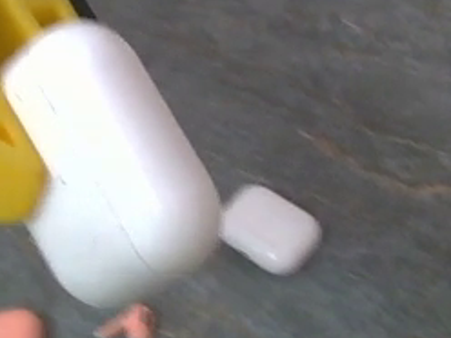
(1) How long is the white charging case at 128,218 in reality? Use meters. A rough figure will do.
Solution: Approx. 0.06 m
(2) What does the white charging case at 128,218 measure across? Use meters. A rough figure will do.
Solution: Approx. 0.03 m
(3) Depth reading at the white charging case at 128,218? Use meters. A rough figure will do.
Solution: Approx. 0.14 m
